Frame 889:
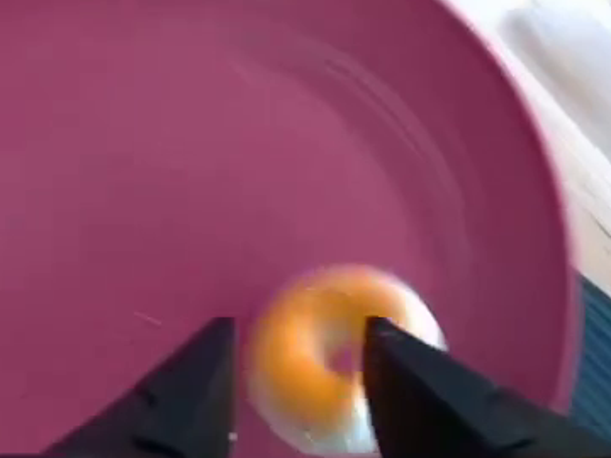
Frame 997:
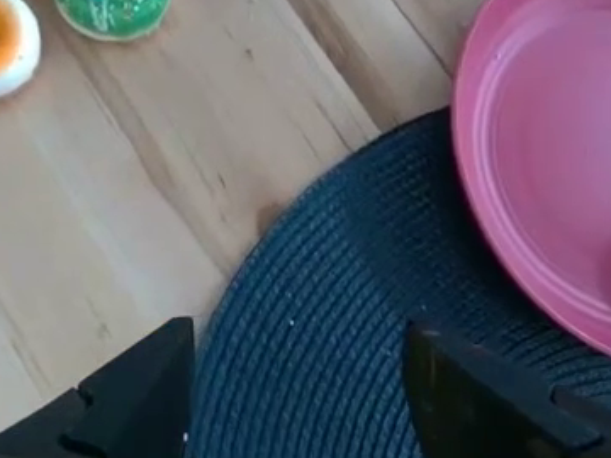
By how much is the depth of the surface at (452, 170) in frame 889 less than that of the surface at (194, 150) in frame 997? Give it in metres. 0.059 m
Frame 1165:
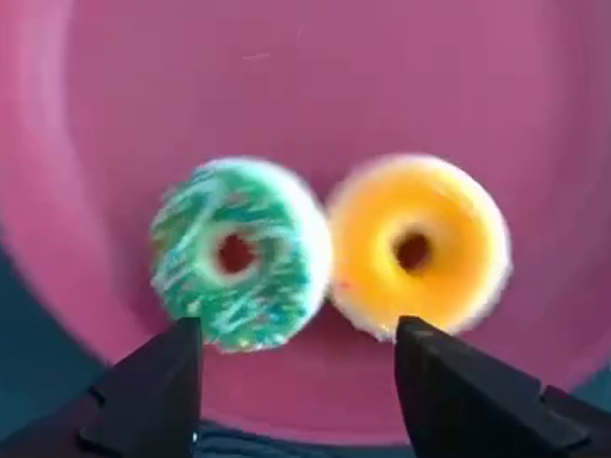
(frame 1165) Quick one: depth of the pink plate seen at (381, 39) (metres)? 0.164 m
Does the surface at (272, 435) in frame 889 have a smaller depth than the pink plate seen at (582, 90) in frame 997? yes
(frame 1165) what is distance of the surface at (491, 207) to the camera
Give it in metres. 0.146 m
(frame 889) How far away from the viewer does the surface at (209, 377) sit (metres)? 0.076 m
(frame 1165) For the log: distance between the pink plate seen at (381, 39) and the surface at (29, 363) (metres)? 0.144 m
